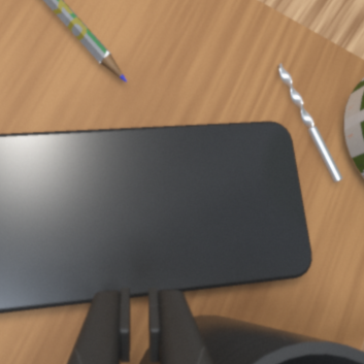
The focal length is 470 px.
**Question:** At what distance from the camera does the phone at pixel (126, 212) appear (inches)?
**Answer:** ~8in.

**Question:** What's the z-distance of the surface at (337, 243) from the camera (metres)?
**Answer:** ~0.23m.

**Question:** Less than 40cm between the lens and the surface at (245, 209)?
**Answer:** Yes.

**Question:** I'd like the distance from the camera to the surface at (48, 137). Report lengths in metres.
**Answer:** ~0.20m.

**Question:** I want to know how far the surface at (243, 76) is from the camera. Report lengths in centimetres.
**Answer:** ~24cm.

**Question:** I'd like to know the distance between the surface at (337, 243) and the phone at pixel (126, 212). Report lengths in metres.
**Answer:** ~0.10m.

